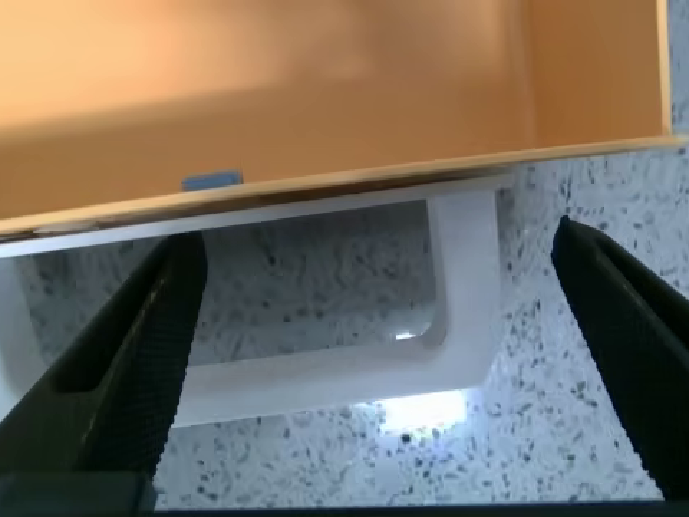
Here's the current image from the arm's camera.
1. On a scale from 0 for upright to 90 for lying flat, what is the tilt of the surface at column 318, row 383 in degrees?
79 deg
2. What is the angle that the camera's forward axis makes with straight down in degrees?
9 deg
